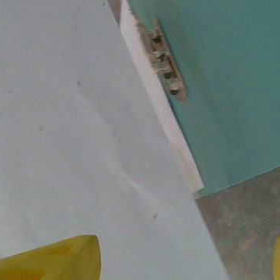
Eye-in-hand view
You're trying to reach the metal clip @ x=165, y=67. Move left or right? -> left
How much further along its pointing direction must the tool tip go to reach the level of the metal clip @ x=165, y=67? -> around 27.9cm
